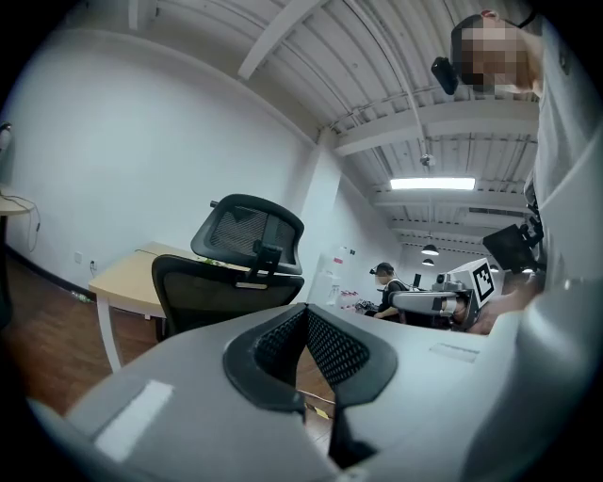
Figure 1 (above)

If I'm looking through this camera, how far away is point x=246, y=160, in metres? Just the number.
1.35
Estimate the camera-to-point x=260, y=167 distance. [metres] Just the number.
1.46
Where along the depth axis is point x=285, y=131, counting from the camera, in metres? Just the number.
1.56
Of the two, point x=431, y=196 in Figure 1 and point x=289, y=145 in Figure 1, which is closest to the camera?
point x=289, y=145 in Figure 1
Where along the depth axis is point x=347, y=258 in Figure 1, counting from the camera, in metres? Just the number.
2.82
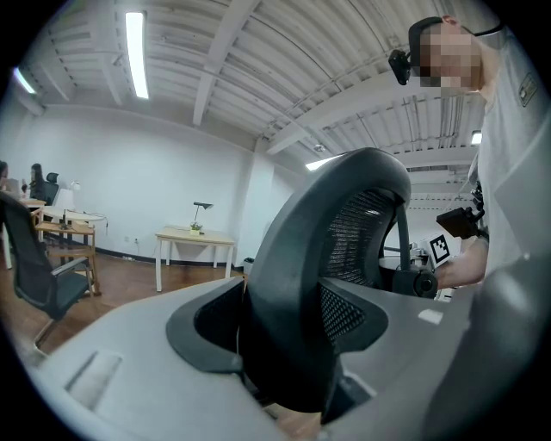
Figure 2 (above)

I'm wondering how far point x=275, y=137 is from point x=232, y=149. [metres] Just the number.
0.95
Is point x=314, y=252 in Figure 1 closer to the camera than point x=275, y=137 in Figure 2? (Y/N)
Y
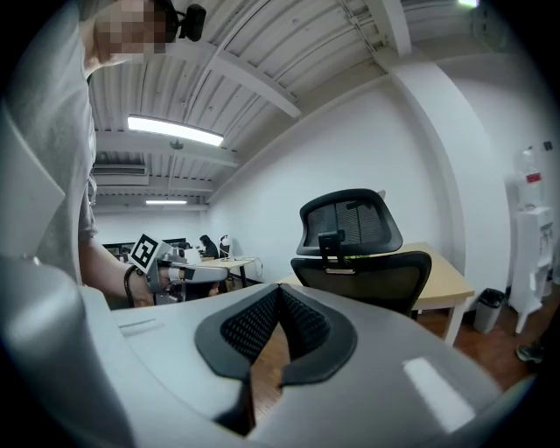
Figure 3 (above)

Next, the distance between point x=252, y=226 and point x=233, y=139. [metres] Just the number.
1.75
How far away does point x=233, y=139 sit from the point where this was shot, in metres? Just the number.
2.23
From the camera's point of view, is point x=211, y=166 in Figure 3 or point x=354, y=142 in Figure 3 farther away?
point x=211, y=166 in Figure 3
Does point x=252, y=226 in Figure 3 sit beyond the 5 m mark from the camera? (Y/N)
N
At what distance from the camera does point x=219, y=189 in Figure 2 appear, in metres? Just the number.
2.41
